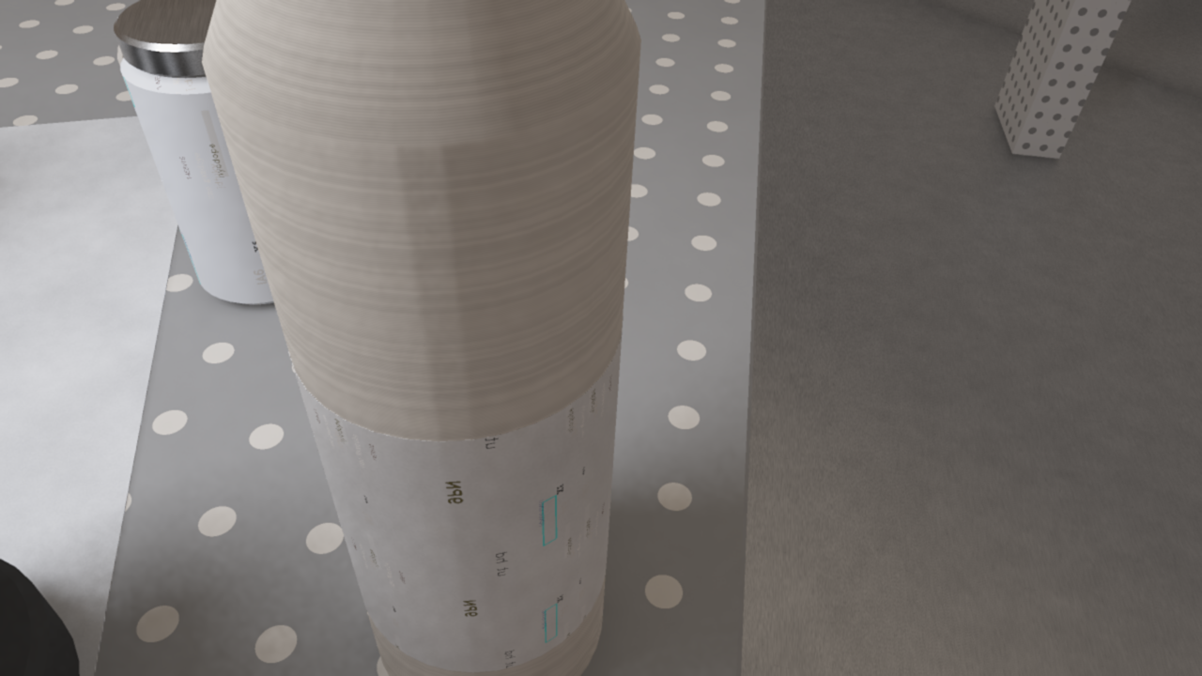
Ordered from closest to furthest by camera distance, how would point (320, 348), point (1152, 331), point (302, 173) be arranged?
1. point (302, 173)
2. point (320, 348)
3. point (1152, 331)

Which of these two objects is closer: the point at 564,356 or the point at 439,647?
the point at 564,356

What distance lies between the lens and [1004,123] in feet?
7.95

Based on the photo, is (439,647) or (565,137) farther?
(439,647)

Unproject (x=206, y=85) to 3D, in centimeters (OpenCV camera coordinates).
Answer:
(-17.2, -11.0, 37.4)

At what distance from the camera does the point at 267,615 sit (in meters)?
0.33

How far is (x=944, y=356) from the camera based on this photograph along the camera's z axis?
5.707 ft

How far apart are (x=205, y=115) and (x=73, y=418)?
0.15m

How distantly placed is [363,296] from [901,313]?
70.90 inches

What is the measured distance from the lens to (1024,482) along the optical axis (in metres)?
1.51

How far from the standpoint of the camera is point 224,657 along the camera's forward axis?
0.32 meters

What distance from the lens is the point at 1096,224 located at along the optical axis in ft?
6.89

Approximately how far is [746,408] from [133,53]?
317mm

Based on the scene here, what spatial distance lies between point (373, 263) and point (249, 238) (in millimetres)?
297

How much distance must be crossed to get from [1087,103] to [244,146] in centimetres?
292.1

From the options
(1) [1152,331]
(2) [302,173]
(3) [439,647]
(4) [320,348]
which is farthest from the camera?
(1) [1152,331]

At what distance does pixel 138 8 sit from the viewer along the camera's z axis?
38.7cm

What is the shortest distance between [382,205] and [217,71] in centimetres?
4.0

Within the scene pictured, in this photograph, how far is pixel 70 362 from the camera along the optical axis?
0.42 m

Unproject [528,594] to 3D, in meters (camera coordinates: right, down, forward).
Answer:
(-0.021, 0.076, 0.253)

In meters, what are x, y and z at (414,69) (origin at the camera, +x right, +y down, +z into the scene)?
(-0.031, -0.045, 0.142)

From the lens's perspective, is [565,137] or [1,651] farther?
[1,651]

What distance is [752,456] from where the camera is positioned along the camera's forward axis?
153.2cm
